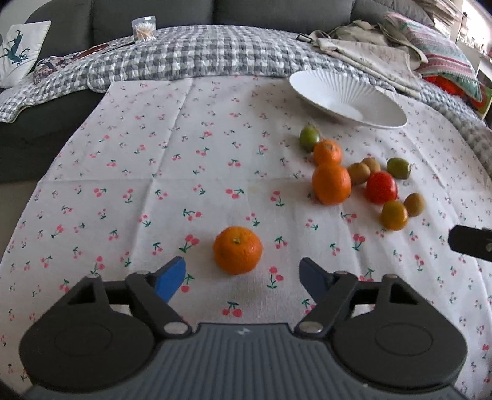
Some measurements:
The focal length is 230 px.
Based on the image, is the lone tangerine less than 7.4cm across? yes
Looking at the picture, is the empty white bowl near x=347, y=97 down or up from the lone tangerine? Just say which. up
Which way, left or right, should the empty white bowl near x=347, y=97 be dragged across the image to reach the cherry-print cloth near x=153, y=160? left
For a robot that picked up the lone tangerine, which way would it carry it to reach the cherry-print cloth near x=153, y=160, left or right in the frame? left
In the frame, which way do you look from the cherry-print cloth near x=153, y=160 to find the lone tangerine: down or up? down
